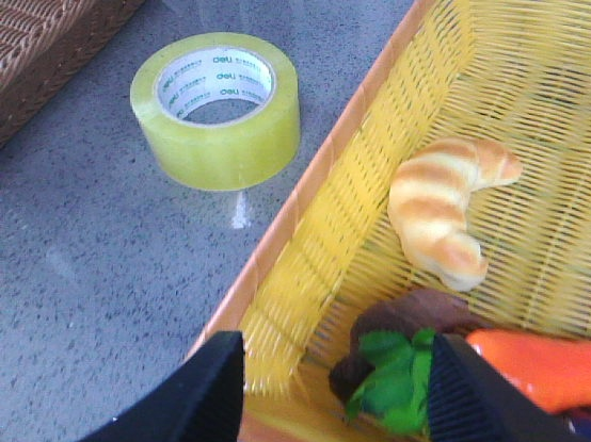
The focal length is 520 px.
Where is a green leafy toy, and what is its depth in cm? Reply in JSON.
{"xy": [392, 394], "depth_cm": 22.2}
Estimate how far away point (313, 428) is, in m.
0.227
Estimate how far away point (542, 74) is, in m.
0.410
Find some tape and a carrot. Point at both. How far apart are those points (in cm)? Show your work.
Tape: at (203, 69), depth ≈ 38.7 cm
Carrot: at (560, 373), depth ≈ 24.5 cm
Offset across the image ≈ 27.6 cm
Depth offset = 38.7 - 24.5 = 14.2 cm
Total distance = √(offset across the image² + depth offset²) = √(27.6² + 14.2²) = 31.0 cm
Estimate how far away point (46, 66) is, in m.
0.380
